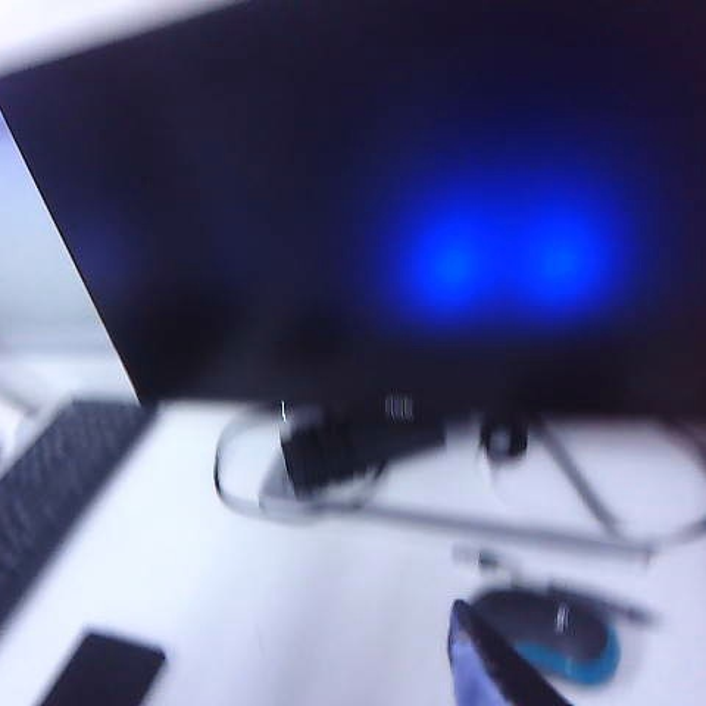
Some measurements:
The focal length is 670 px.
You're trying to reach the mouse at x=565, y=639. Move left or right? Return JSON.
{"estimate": "right"}
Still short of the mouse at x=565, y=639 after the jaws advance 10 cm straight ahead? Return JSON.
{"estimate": true}
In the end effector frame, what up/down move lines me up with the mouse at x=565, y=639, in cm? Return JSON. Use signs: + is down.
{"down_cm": 29.9}
